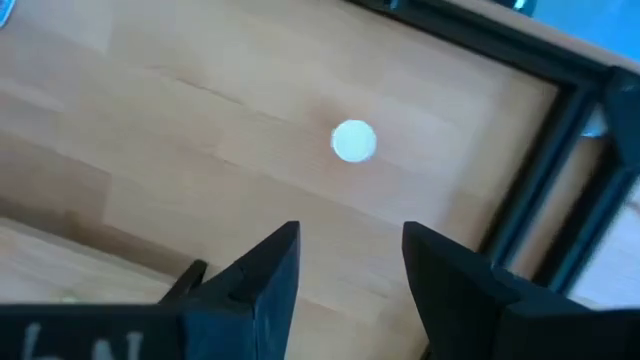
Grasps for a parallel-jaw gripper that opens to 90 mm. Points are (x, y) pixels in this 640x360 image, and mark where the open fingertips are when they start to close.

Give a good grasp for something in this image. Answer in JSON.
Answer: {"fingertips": [[325, 159], [376, 116]]}

